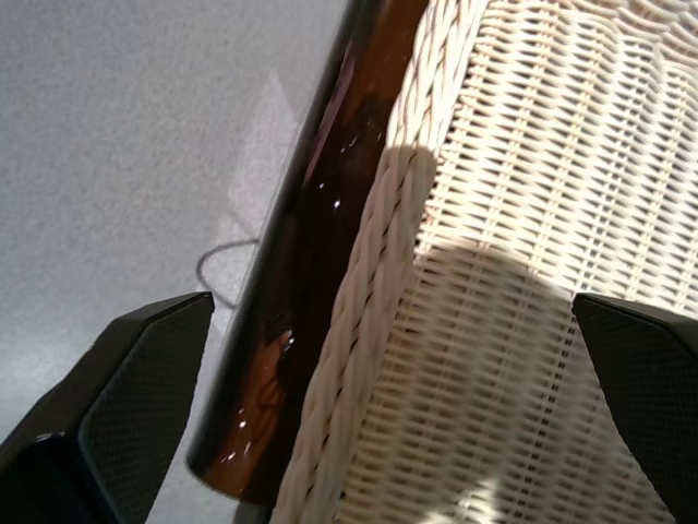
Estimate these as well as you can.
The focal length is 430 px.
Compute the depth of point (303, 195) in camera coordinates. Measure in meters. 0.170
Guess how far point (128, 480) is from the lens. Measure in meters. 0.072
Compute the depth of point (435, 421) in camera coordinates. Measure in meters. 0.168
Which is closer to where the photo was taken from, point (169, 272) or point (531, 403)? point (531, 403)
What depth would a depth sensor at the camera report for point (445, 478) in meters? 0.168
Is the separation between point (191, 347) and the camera under 0.05 meters? No
Measure point (531, 403) to point (128, 480), straight line. Measure in meters. 0.154
